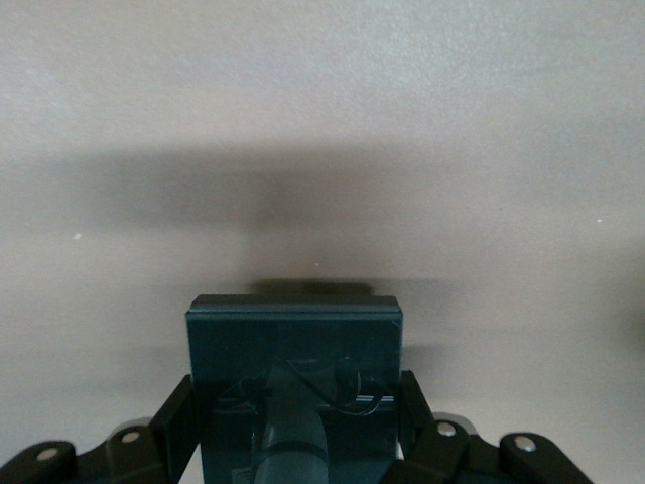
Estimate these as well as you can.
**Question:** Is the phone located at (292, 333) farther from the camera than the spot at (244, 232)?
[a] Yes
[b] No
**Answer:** b

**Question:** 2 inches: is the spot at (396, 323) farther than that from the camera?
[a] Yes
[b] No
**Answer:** a

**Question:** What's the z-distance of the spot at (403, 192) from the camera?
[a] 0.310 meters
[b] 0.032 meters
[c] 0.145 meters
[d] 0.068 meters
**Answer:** c

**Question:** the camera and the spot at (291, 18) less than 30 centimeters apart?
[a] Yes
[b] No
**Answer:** a

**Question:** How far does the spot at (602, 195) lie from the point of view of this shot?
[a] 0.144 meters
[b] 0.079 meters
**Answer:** a

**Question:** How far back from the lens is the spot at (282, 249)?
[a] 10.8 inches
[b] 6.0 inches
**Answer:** b

